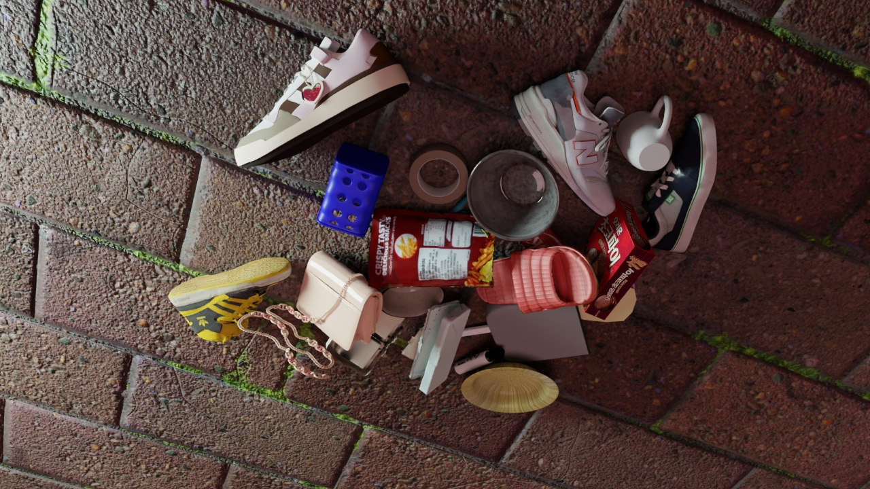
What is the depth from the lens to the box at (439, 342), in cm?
114.0
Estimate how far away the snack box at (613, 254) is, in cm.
98.8
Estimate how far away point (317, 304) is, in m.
0.958
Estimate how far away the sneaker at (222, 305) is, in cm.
111.9
